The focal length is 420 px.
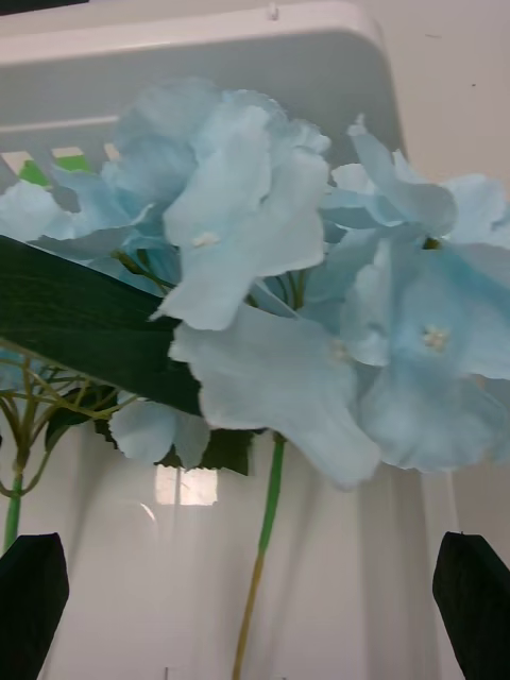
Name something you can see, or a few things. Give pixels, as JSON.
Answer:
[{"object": "blue flowers", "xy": [288, 309]}]

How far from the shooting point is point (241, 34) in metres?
0.142

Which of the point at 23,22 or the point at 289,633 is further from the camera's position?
the point at 23,22

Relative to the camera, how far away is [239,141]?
10.4 centimetres

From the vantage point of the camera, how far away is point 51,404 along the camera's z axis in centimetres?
18.9

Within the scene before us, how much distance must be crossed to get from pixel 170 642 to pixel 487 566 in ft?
0.516

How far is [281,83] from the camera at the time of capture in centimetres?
15.6

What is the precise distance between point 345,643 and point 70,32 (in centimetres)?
26.9

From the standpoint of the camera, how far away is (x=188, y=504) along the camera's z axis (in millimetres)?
201

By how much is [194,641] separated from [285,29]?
0.246 m

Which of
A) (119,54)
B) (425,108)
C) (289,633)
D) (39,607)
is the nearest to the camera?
(39,607)

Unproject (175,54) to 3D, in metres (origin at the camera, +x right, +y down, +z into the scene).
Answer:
(-0.028, -0.102, 0.148)

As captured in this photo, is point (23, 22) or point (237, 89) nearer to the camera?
point (237, 89)

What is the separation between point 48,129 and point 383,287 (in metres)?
0.158

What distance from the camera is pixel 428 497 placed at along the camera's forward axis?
16.9 centimetres

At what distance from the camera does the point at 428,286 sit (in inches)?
3.57

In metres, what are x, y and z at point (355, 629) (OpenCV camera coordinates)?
(0.045, 0.127, 0.180)

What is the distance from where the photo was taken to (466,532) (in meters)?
0.189
